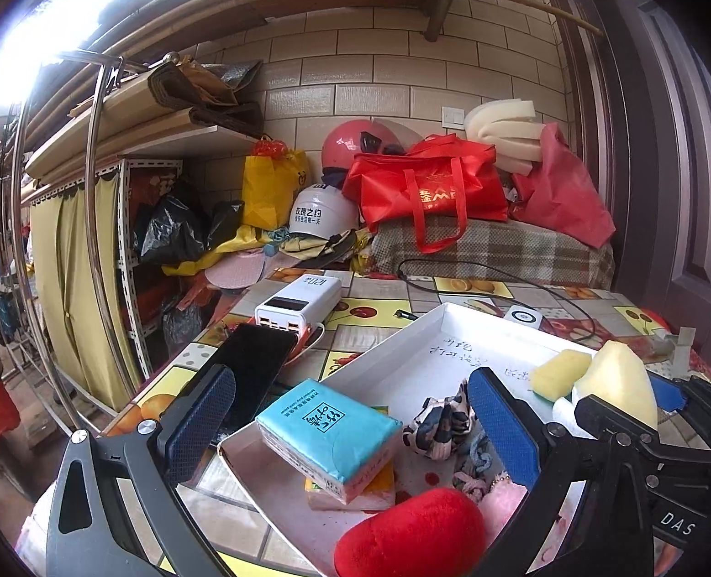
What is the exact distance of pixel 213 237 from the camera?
0.736 m

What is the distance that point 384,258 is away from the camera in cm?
69.1

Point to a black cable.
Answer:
(514, 275)

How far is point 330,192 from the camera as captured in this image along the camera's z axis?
0.758 m

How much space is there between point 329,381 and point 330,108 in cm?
98.7

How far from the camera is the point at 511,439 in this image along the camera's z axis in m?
0.069

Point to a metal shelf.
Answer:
(126,232)

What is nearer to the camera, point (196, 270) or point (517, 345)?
point (517, 345)

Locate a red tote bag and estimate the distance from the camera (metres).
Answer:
[427,186], 0.613 metres

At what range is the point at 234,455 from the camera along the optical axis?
13.4 centimetres

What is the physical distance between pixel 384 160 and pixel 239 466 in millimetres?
665

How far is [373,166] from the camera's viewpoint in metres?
0.642

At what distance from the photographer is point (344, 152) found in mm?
714

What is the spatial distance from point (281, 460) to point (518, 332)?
27.7 cm

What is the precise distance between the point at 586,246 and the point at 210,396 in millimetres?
828

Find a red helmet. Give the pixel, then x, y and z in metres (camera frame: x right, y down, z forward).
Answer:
[350,140], at (-0.014, -0.411, 0.705)

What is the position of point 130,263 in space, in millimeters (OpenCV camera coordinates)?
(-692, -81, 662)

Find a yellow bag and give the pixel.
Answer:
(273, 186)

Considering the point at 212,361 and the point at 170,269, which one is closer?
the point at 212,361

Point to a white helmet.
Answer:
(322,213)

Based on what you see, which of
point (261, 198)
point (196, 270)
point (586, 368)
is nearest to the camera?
point (586, 368)

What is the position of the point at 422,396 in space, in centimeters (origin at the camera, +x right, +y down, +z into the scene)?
(6.0, 9.6, 23.2)

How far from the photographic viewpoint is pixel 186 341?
74.8 cm
